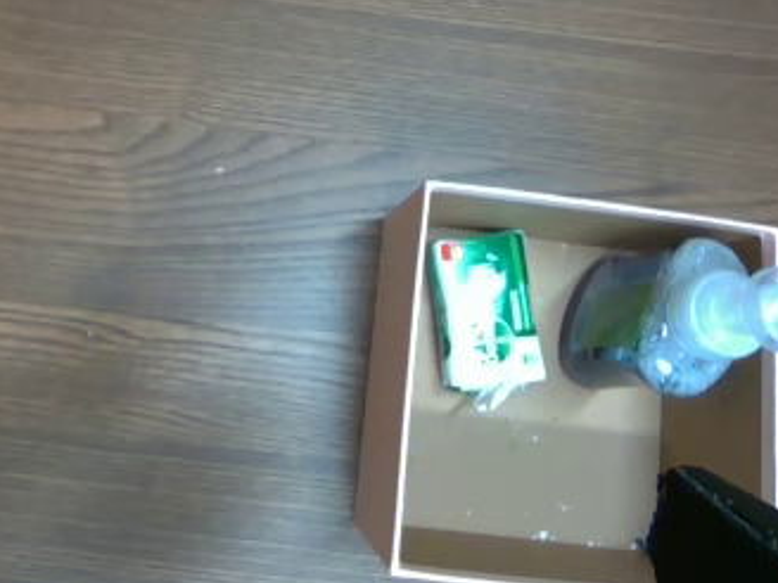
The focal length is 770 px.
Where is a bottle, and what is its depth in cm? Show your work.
Position in the image: (670, 316)
Edge pixels: (712, 240), (712, 382)
Size in the image = 382 - 240 = 142 px
Actual size ≈ 7.0 cm
Distance = focal length * actual size / size in the image = 770 * 7.0 / 142 = 38.0 cm
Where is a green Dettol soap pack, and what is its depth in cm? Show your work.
Position in the image: (480, 273)
Edge pixels: (475, 238), (497, 402)
Size in the image = sqrt((497 - 475)^2 + (402 - 238)^2) = 165 px
Actual size ≈ 10.2 cm
Distance = focal length * actual size / size in the image = 770 * 10.2 / 165 = 47.6 cm
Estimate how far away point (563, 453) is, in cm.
46.2
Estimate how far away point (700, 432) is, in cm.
42.9
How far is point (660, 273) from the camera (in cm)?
39.0
